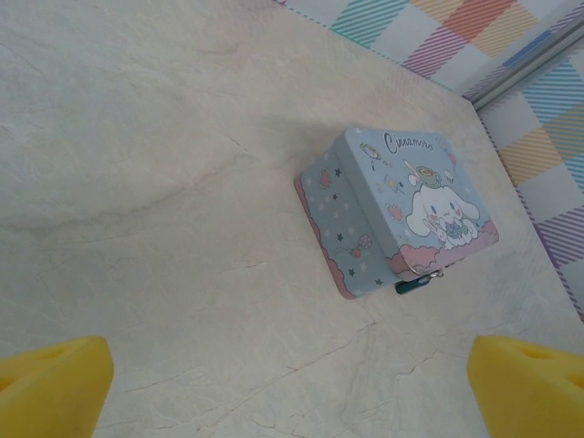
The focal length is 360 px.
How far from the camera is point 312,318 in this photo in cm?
28.0

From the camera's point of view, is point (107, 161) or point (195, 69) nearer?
point (107, 161)

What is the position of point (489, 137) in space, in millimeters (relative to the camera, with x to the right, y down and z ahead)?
(447, -183, 783)

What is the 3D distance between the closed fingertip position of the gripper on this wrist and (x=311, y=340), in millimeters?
188

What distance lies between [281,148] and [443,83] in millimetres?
543

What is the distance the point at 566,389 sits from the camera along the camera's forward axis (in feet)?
0.21

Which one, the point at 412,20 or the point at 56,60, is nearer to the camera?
the point at 56,60

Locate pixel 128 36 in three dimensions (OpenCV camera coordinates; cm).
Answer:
(-13.5, -15.7, 30.3)

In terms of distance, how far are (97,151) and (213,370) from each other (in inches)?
6.45

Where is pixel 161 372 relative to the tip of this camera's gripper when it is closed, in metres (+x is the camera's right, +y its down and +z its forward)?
(-0.073, 0.052, 0.111)

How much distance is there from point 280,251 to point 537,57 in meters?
0.72

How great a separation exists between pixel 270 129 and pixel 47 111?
185mm

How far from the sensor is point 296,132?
373 mm

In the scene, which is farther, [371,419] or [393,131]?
[393,131]

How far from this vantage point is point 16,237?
7.63 inches

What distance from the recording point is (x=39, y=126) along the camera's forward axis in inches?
8.95

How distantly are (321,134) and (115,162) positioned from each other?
0.736 feet

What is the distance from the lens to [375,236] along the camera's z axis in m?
0.27

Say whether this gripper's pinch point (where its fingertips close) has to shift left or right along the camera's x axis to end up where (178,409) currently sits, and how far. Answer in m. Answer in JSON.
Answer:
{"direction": "left", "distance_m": 0.062}

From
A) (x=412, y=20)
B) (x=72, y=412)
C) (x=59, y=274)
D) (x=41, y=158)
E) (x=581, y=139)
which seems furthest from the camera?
(x=581, y=139)

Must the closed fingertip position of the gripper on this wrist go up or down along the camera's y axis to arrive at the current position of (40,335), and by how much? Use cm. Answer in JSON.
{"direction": "down", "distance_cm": 2.4}

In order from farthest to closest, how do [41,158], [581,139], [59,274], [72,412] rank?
1. [581,139]
2. [41,158]
3. [59,274]
4. [72,412]

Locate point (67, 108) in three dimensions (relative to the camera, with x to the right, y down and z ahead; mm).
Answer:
(-151, -77, 243)

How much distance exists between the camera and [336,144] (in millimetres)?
289

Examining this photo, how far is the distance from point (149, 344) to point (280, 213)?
149 mm

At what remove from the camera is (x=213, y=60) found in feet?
1.15

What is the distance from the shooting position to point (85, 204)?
222 millimetres
